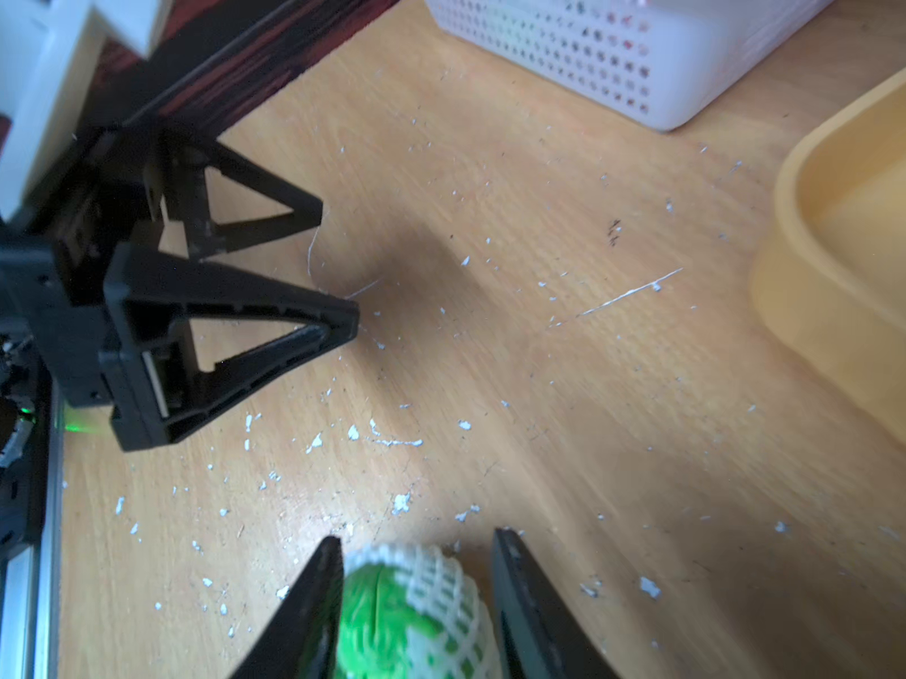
Which way the white basket at <653, 57> moves to reach the yellow tub at <850, 199>, left or right in the image: right.
For the yellow tub at <850, 199> versus the white basket at <653, 57> in the camera frame, the vertical direction is down.
